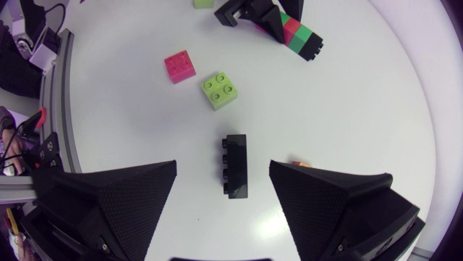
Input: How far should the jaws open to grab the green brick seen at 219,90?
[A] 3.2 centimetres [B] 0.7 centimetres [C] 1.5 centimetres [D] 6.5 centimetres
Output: [A]
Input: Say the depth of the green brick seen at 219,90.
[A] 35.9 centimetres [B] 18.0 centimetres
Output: [B]
